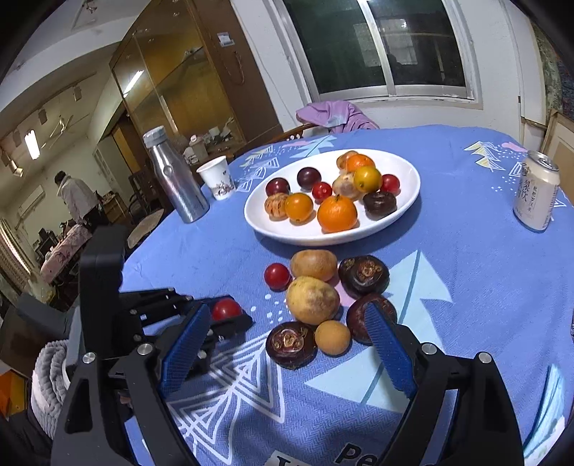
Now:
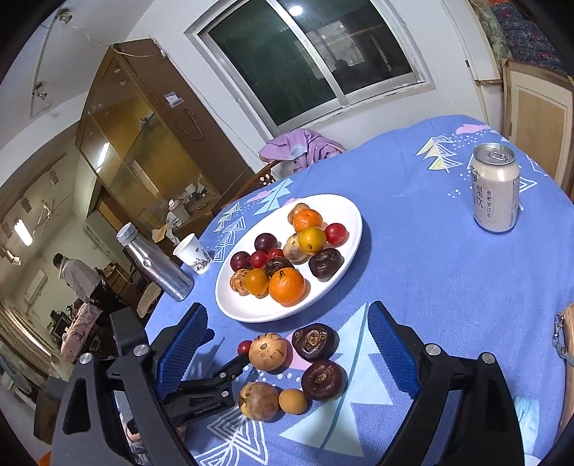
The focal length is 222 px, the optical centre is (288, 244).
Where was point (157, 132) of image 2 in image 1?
[198, 68]
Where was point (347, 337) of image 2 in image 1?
[398, 279]
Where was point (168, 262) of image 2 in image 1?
[190, 177]
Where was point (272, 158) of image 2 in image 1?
[308, 120]
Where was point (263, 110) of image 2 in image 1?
[309, 75]
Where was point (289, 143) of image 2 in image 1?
[330, 110]
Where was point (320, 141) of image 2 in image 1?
[361, 118]
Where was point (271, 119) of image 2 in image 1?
[315, 86]
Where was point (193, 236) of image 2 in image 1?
[223, 158]
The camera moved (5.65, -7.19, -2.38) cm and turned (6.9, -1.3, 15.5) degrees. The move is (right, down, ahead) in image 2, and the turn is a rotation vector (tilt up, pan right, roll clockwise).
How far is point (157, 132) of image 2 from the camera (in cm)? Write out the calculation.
In image 1: (198, 68)
Lens distortion: too large to triangulate
Depth by eye: about 105.5 cm
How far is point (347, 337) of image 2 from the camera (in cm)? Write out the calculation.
In image 1: (398, 279)
Lens distortion: too large to triangulate
Depth by eye: about 21.0 cm
